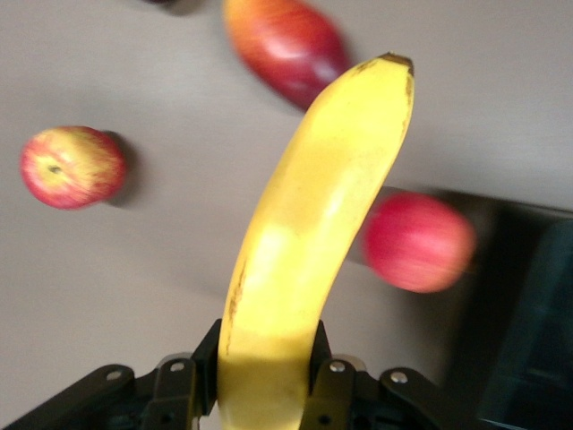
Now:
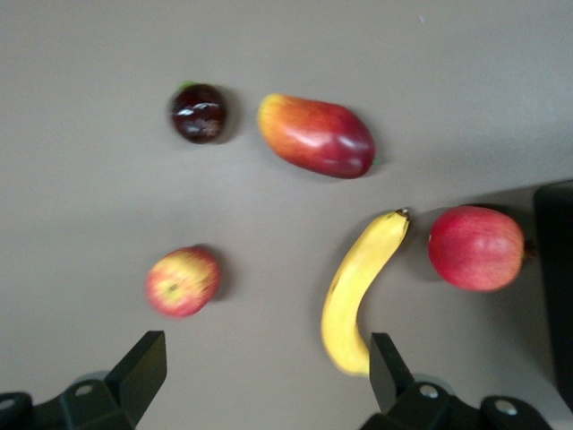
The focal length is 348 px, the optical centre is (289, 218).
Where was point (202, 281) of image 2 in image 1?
[94, 175]
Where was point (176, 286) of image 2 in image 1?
[58, 168]
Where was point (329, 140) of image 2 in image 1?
[303, 57]
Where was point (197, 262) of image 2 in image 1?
[95, 149]
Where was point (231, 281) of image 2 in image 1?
[137, 189]
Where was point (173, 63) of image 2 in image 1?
out of view
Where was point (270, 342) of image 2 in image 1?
[162, 271]
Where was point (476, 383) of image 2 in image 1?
hidden
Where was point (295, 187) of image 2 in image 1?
[247, 105]
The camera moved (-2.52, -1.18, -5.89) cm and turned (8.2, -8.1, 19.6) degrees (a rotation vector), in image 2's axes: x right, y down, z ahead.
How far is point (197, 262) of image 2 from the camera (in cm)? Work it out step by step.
Same point in image 1: (95, 149)
Lens distortion: small
Corrected for the turn = (95, 149) rotated by (-8.2, 8.1, -19.6) degrees = (152, 257)
Shift in x = 152 − 197 = -45 px
Pixels from centre = 152 − 289 = -137 px
Depth = (focal length × move right − pixels from centre × move ahead) ÷ shift = (348 × (-2.52) − (-137) × (-5.89)) ÷ (-45) = (-876.96 − 806.93) ÷ (-45) = -1683.89 ÷ (-45) = 37.4 cm
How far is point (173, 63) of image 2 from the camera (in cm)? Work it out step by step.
Same point in image 1: out of view, so can't triangulate
Estimated depth ≈ 38.4 cm
